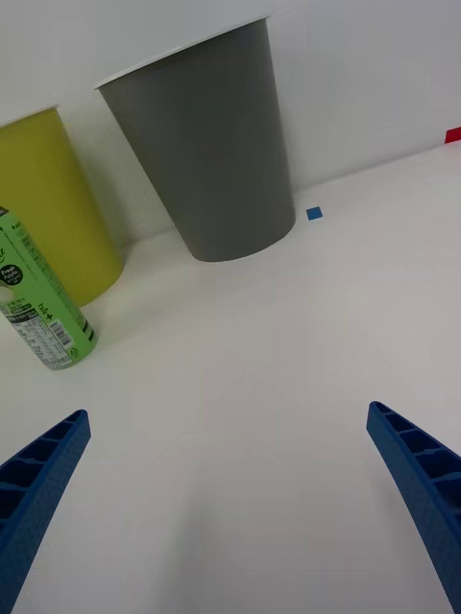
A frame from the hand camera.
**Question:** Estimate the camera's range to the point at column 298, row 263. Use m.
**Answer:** around 0.423 meters

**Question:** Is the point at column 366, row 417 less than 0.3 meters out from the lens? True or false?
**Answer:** true

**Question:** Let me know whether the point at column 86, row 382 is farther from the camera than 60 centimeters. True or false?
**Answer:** false

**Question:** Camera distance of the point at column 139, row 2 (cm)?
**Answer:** around 45.8 centimeters

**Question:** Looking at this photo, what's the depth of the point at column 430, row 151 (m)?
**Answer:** around 0.561 meters

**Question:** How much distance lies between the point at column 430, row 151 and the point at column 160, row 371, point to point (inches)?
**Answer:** around 20.3 inches

